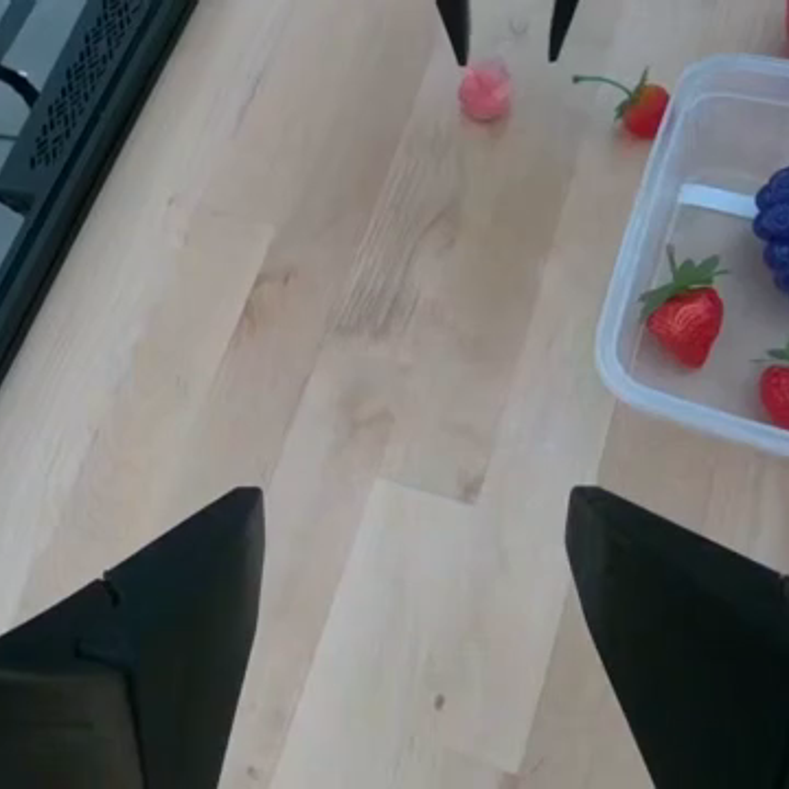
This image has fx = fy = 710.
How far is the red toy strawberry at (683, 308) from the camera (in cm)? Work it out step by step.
Real span: about 4.4 cm
Opposite edges: (664, 347), (709, 257)
Span in pixels = sqrt((709 - 664)^2 + (347 - 257)^2) = 101 px
Distance from the camera = focal length * real span / span in pixels = 710 * 4.4 / 101 = 30.9 cm
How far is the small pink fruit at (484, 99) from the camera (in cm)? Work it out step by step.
Real span: about 2.9 cm
Opposite edges: (484, 62), (484, 121)
Span in pixels = 121 - 62 = 59 px
Distance from the camera = focal length * real span / span in pixels = 710 * 2.9 / 59 = 34.9 cm
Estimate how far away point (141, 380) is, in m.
0.364
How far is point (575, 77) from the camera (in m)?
0.381
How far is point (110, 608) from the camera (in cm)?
6.7
